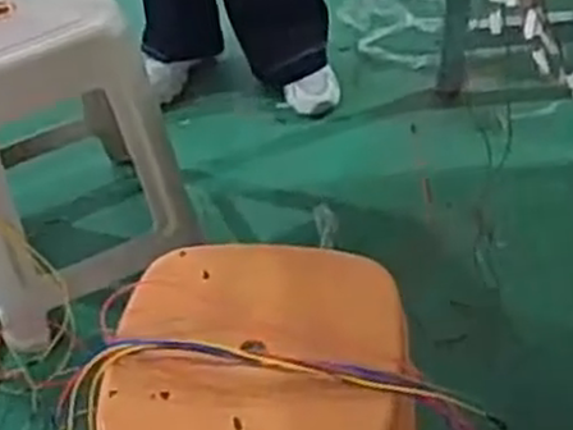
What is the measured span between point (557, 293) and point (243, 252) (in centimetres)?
68.4

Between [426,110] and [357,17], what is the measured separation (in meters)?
0.316

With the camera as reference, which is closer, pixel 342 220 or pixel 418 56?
pixel 342 220

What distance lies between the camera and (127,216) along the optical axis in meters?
1.736

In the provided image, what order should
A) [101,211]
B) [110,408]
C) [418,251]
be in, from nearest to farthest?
[110,408], [418,251], [101,211]

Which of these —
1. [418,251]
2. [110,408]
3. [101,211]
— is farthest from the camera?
[101,211]

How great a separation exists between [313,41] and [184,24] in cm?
24.6

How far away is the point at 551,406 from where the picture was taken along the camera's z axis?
126.1 cm

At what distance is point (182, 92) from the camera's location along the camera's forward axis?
1856 millimetres

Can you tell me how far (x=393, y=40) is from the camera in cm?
184.9

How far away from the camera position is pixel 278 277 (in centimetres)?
87.7

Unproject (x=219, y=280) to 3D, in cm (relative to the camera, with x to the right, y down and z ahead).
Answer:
(-6.5, 6.5, 88.9)

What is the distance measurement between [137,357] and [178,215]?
560mm

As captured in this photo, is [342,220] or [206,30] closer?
[342,220]

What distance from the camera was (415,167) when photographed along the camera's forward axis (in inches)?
66.62

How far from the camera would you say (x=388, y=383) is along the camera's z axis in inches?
30.95

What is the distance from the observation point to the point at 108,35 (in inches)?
47.88

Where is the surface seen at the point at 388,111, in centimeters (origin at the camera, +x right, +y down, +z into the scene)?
(18.2, -18.1, 169.3)

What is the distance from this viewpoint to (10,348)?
1340mm

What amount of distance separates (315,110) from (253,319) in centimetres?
90.5

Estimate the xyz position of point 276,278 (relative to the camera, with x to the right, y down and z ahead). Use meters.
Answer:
(-0.009, 0.061, 0.876)

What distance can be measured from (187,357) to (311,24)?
3.501ft

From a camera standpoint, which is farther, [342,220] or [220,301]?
[342,220]
